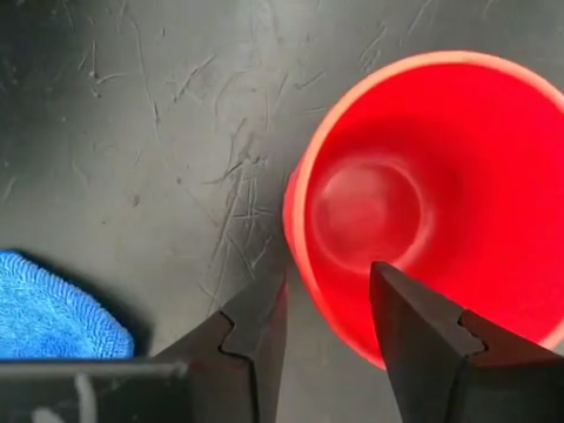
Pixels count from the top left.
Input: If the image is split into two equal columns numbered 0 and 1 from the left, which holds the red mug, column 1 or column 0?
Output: Column 1.
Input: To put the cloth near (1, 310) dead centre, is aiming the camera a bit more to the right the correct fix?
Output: No.
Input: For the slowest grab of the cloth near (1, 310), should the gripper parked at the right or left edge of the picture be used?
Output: Right.
